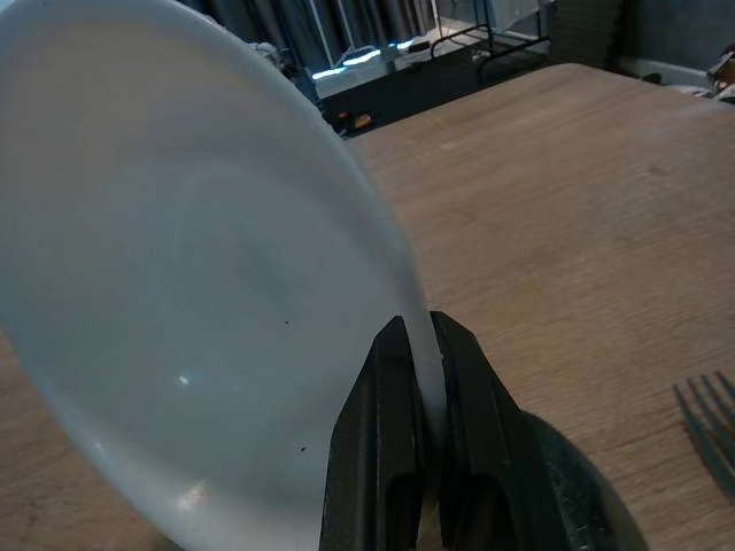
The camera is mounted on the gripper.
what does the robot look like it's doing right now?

picking up or moving a white dish

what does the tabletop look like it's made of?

wood or wood-look laminate

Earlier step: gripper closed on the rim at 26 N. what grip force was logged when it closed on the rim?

26 N

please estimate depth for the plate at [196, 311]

14.4 cm

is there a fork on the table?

yes, at the right edge

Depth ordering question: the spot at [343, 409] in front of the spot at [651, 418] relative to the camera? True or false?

true

